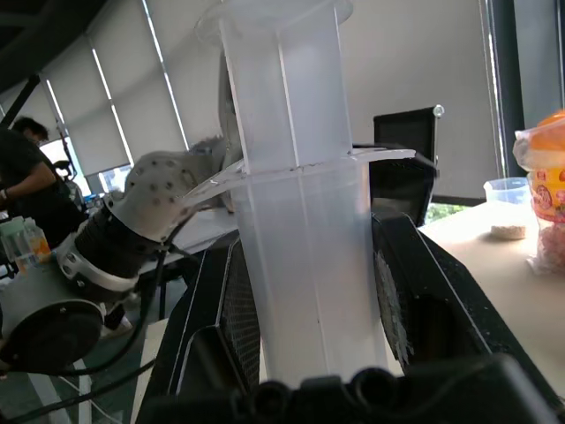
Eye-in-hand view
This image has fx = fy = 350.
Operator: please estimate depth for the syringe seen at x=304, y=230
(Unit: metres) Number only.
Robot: 0.080
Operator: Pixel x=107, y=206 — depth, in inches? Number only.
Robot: 10.5
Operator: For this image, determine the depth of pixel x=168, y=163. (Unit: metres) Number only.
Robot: 0.257
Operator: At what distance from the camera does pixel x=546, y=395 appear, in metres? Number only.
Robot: 0.052
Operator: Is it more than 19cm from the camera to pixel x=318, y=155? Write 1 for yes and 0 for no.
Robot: 0
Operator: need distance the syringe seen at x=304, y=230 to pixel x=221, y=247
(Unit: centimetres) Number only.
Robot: 2.1
